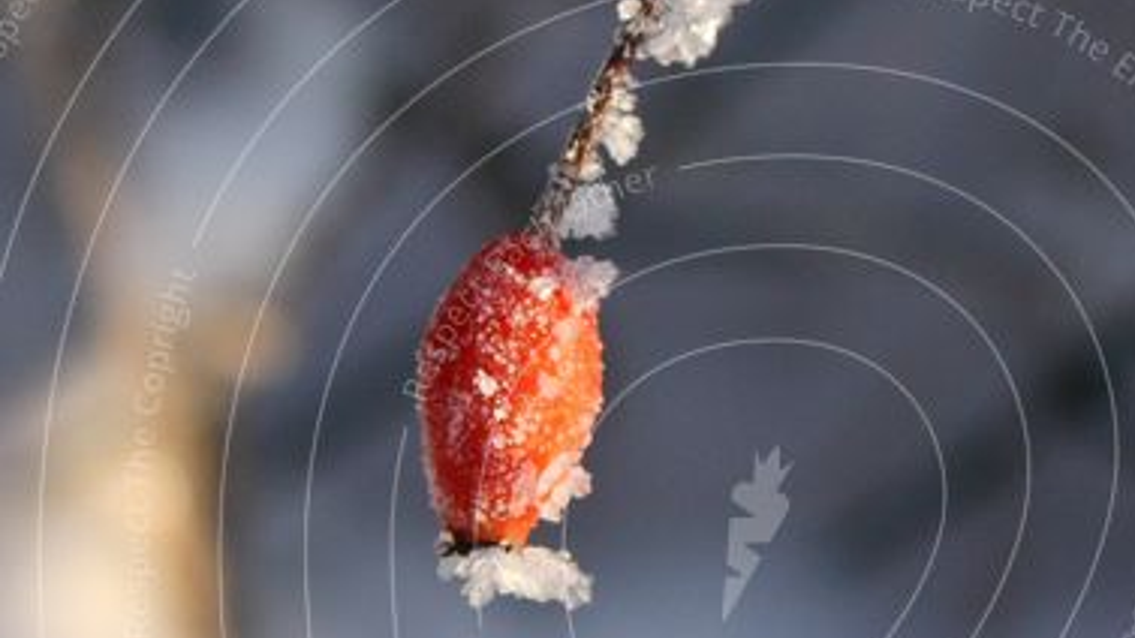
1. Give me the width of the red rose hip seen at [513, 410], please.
9mm
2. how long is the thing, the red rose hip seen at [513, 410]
18mm
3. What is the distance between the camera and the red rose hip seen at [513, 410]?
168mm
